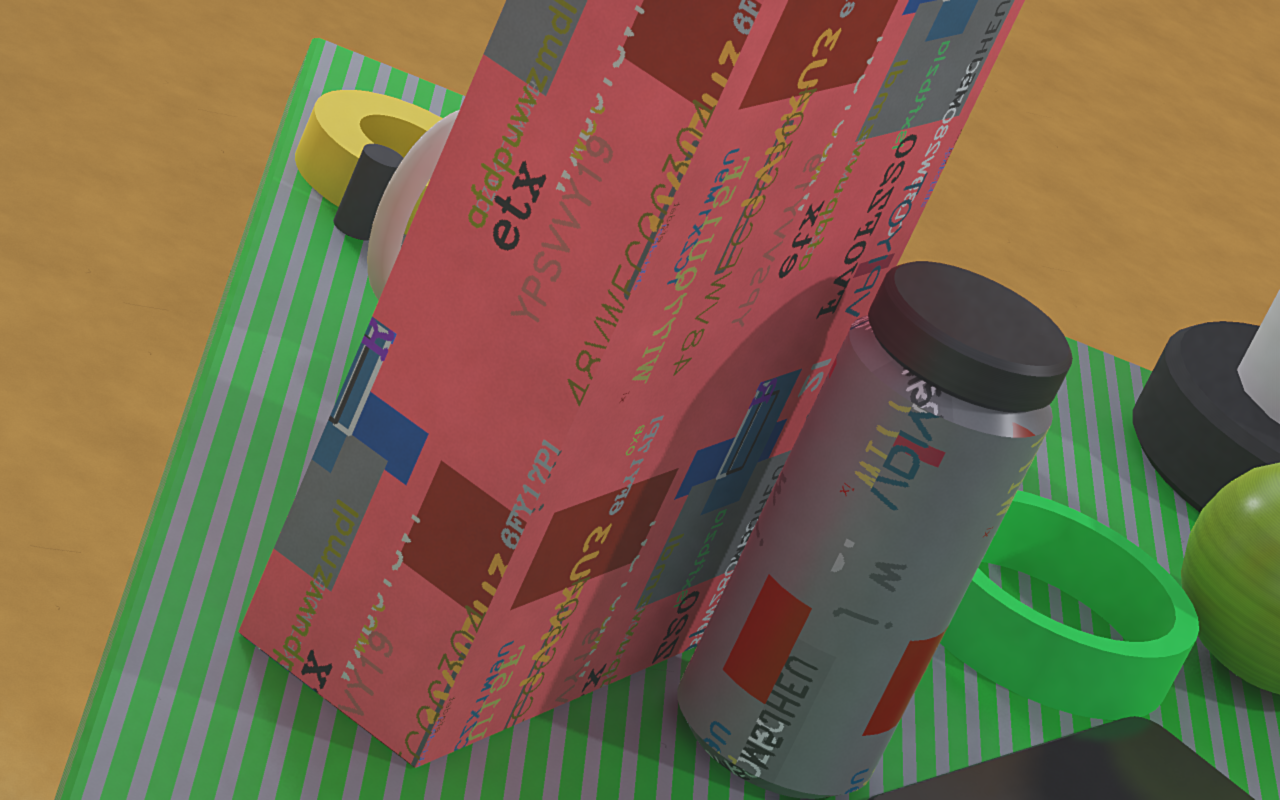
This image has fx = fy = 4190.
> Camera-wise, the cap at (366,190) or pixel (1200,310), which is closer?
The cap at (366,190)
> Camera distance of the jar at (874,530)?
About 1124 millimeters
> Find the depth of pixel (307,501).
About 1105 millimeters
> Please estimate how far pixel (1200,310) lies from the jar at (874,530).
About 2384 millimeters
